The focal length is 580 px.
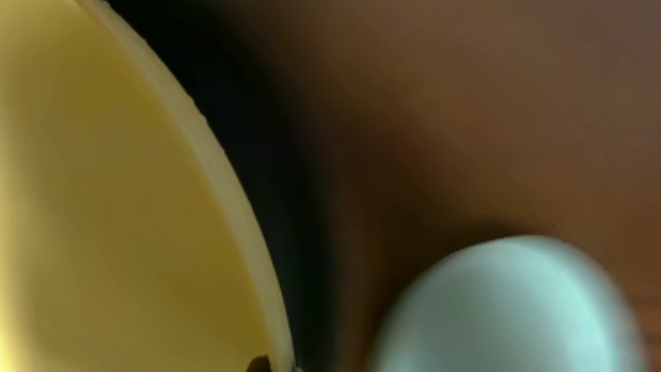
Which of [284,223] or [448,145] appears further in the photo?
[448,145]

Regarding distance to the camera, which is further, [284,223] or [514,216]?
[514,216]

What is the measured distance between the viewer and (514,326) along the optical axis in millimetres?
339

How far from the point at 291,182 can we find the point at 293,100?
0.043 m

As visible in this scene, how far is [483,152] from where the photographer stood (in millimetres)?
351

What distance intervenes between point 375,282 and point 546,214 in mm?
131

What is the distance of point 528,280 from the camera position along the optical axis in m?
0.341

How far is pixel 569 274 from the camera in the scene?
350 mm

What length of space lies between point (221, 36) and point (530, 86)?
0.205 meters

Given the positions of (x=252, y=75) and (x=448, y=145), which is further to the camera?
(x=448, y=145)

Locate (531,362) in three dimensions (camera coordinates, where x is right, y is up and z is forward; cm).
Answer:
(11.4, -10.2, 34.4)

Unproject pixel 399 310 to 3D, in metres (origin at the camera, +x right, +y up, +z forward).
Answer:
(0.035, -0.065, 0.307)

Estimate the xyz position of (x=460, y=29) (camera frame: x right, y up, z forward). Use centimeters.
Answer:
(7.6, 9.3, 35.3)

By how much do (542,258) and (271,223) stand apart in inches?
6.52

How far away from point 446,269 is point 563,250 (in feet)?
0.321

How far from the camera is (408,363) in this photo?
30.4cm

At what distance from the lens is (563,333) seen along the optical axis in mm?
356

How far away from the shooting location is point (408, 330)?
1.001 ft

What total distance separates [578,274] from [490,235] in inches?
2.26

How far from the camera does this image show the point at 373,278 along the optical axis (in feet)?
0.996

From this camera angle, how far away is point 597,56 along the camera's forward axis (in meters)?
0.411
